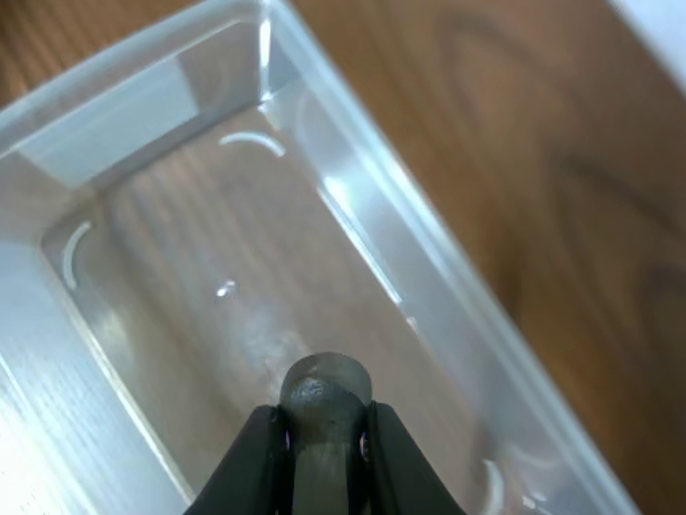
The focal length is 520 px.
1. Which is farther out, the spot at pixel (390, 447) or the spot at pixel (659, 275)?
the spot at pixel (659, 275)
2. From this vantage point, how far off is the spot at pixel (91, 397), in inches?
11.1 in
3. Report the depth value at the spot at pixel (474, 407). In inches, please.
12.1 in
